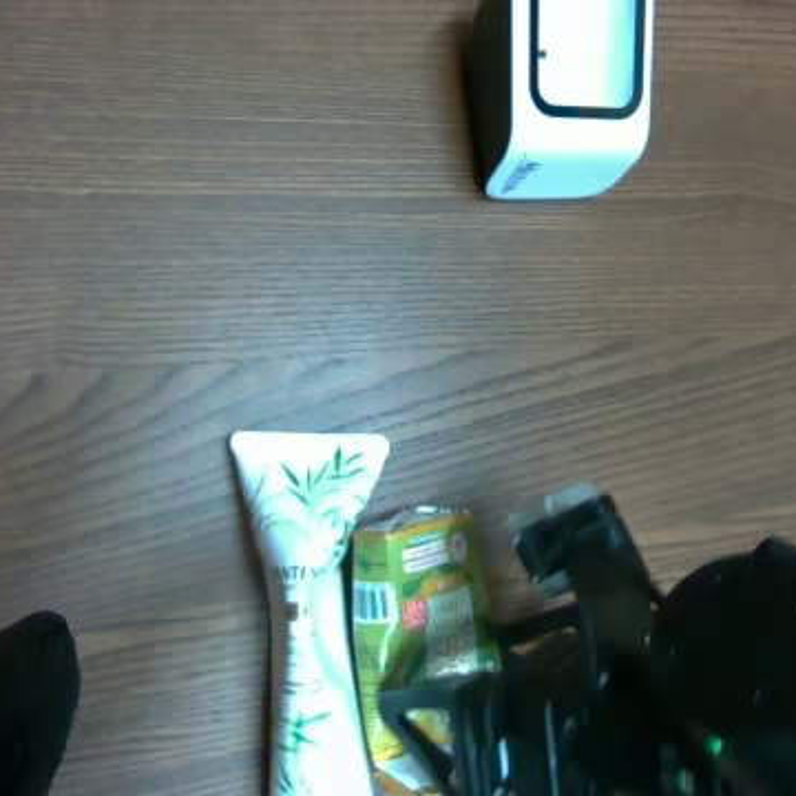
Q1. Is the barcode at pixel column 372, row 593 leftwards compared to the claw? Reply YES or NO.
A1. YES

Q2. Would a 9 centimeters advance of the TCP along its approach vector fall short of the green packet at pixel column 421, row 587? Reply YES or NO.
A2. YES

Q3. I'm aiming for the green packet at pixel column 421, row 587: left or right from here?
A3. Left

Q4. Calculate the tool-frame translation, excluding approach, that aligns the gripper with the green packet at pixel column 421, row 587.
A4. Left 1.1 centimeters; down 17.1 centimeters

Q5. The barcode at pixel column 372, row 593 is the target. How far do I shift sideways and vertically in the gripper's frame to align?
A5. Left 3.4 centimeters; down 16.9 centimeters

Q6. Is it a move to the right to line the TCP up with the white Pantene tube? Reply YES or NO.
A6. NO

